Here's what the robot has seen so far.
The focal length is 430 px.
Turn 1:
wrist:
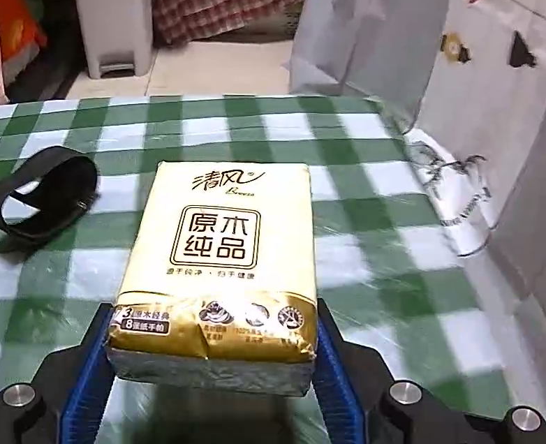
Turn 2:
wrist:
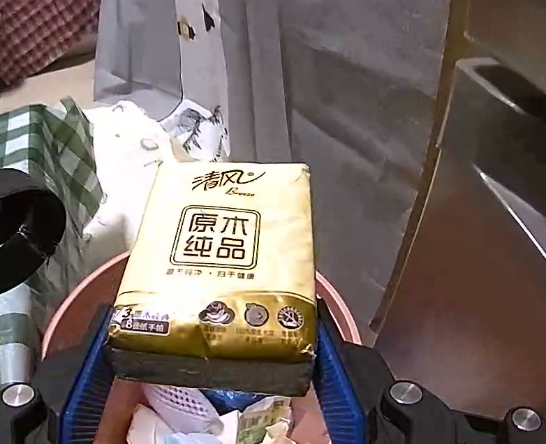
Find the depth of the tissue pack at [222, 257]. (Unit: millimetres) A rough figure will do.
Roughly 114 mm from the viewpoint.
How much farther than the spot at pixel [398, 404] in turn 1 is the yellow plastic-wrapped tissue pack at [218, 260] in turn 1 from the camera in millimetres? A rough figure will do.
Looks like 35 mm.
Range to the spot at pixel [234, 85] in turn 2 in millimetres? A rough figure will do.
667 mm or so.
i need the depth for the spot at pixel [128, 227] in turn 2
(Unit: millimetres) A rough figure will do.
750 mm from the camera.
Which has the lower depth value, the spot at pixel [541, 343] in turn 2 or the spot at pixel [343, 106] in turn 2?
The spot at pixel [541, 343] in turn 2 is nearer.
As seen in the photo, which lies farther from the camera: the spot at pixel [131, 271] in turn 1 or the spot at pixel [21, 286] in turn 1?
The spot at pixel [21, 286] in turn 1 is farther.
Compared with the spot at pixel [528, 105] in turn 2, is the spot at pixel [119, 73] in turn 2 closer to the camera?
no
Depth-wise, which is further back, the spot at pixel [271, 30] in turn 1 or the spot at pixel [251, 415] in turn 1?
The spot at pixel [271, 30] in turn 1, I'd say.
